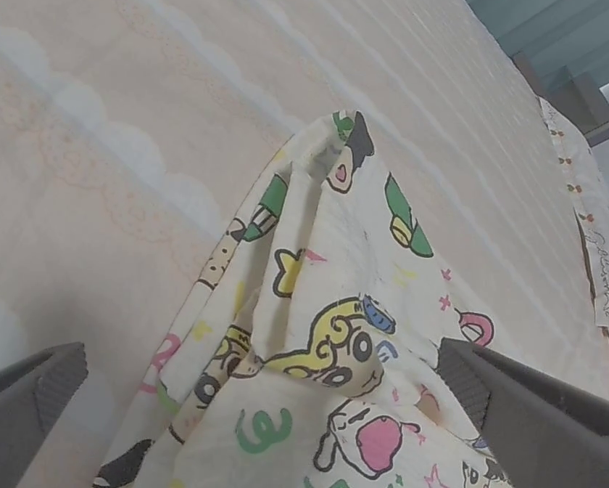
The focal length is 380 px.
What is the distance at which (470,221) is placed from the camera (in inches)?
12.55

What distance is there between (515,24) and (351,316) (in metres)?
1.71

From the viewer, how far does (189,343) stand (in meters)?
0.12

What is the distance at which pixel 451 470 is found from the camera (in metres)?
0.17

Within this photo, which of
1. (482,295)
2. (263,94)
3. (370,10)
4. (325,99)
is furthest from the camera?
(370,10)

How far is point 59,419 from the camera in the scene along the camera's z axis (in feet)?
0.29

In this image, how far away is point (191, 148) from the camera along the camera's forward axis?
0.14 meters

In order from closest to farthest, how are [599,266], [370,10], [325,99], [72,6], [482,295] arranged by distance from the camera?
[72,6]
[325,99]
[482,295]
[370,10]
[599,266]

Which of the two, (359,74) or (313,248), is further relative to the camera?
(359,74)

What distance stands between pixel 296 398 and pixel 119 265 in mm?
74

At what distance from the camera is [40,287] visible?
3.64 inches

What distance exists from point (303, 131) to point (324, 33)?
112 millimetres

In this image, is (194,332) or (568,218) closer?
(194,332)

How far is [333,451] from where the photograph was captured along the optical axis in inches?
4.97

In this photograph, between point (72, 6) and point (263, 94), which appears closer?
point (72, 6)

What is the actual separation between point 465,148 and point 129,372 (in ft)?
1.23

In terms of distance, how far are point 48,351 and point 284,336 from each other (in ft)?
0.21

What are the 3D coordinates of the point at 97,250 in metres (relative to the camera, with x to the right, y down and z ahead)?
(-0.064, 0.004, 0.107)

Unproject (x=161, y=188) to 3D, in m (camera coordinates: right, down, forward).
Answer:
(-0.052, -0.019, 0.129)

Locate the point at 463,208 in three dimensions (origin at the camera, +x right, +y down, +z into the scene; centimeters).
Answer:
(13.8, -2.7, 31.6)

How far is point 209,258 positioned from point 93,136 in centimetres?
6.1

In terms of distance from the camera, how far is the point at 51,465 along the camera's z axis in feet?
0.27

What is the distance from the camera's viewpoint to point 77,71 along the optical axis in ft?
0.37
